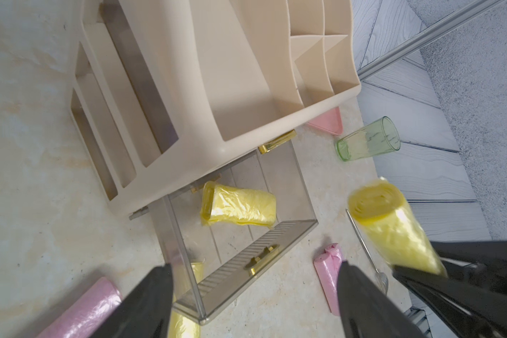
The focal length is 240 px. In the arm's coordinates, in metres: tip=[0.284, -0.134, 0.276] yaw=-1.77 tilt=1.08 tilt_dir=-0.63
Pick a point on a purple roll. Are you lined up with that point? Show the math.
Purple roll: at (80, 319)
Spot straight below the gripper: (108, 267)
Offset right in the picture ≈ -0.020 m
Offset up in the picture ≈ -0.043 m
Picture right, in the arm's axes = (cos(yaw), sin(yaw)) = (cos(-1.77), sin(-1.77)) = (-0.198, -0.980)
Picture up, in the arm's axes = (-sin(yaw), cos(yaw)) = (0.980, -0.198)
Move = offset right · picture right + offset up · picture up = -0.020 · (-0.198, -0.980) + (-0.043) · (0.980, -0.198) = (-0.038, 0.028) m
Target = tip + move = (0.284, -0.134) + (-0.038, 0.028) = (0.246, -0.106) m
Length of the move = √((-0.038)² + 0.028²) = 0.047 m
Lined up (within 0.02 m)? 0.047 ≥ 0.02, so no
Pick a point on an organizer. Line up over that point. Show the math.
Organizer: at (212, 38)
Spot straight below the gripper: (108, 267)
Offset right in the picture ≈ -0.008 m (measured parallel to the ground, though from here the point appears right of the landing spot)
Offset up in the picture ≈ 0.138 m
Picture right, in the arm's axes = (cos(yaw), sin(yaw)) = (cos(-1.77), sin(-1.77)) = (-0.198, -0.980)
Picture up, in the arm's axes = (-sin(yaw), cos(yaw)) = (0.980, -0.198)
Move = offset right · picture right + offset up · picture up = -0.008 · (-0.198, -0.980) + 0.138 · (0.980, -0.198) = (0.137, -0.019) m
Target = tip + move = (0.284, -0.134) + (0.137, -0.019) = (0.421, -0.153) m
Length of the move = √(0.137² + (-0.019)²) = 0.138 m
Lined up before the move (within 0.02 m)? 0.138 ≥ 0.02, so no
